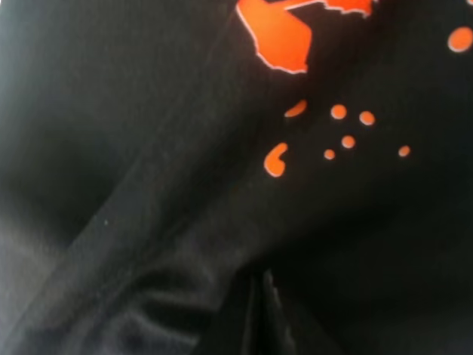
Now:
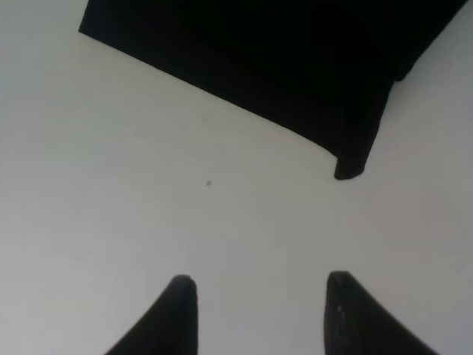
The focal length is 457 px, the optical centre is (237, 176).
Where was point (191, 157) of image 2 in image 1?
out of view
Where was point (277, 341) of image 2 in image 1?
out of view
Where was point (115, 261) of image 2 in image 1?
out of view
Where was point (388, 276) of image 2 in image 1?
out of view
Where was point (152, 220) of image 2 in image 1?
out of view
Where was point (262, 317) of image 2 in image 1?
out of view
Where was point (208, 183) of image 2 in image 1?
out of view
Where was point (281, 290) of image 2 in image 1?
out of view
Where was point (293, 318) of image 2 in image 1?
out of view
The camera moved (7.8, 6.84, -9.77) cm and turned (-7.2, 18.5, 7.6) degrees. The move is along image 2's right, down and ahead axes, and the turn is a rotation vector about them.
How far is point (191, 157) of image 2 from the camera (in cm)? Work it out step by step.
Match in image 1: out of view, so can't triangulate
Estimated depth: about 22.9 cm
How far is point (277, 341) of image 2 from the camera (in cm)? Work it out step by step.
Match in image 1: out of view, so can't triangulate
Estimated depth: about 25.5 cm
